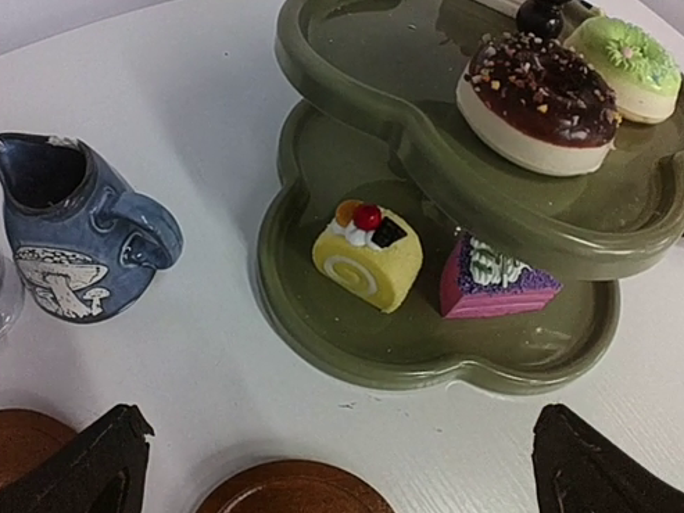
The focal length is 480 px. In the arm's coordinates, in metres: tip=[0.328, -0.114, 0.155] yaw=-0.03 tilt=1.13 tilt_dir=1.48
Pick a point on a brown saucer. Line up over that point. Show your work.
Brown saucer: pixel (278, 497)
Going straight down, the gripper lands at: (304, 483)
Error right in the picture: about -0.013 m
Error up in the picture: about -0.007 m
Picture right, in the arm's axes = (cos(yaw), sin(yaw)) = (cos(-0.03), sin(-0.03)) = (1.000, -0.030)
Picture up, in the arm's axes = (-sin(yaw), cos(yaw)) = (0.030, 1.000)
Move = error right * picture right + error up * picture up = -0.013 * (1.000, -0.030) + (-0.007) * (0.030, 1.000) = (-0.013, -0.007) m
Goal = tip + move = (0.328, -0.114) + (-0.013, -0.007) = (0.315, -0.121) m
Distance to move = sqrt((-0.013)^2 + (-0.007)^2) = 0.015 m
Lined up to begin with (within 0.02 m)? 0.015 < 0.02, so yes
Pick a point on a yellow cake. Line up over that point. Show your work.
Yellow cake: pixel (366, 250)
Going straight down, the gripper lands at: (304, 483)
Error right in the picture: about 0.026 m
Error up in the picture: about 0.114 m
Picture right, in the arm's axes = (cos(yaw), sin(yaw)) = (cos(-0.03), sin(-0.03)) = (1.000, -0.030)
Picture up, in the arm's axes = (-sin(yaw), cos(yaw)) = (0.030, 1.000)
Move = error right * picture right + error up * picture up = 0.026 * (1.000, -0.030) + 0.114 * (0.030, 1.000) = (0.029, 0.113) m
Goal = tip + move = (0.328, -0.114) + (0.029, 0.113) = (0.357, -0.001) m
Distance to move = sqrt(0.029^2 + 0.113^2) = 0.117 m
Lined up to begin with (within 0.02 m)? 0.117 >= 0.02, so no
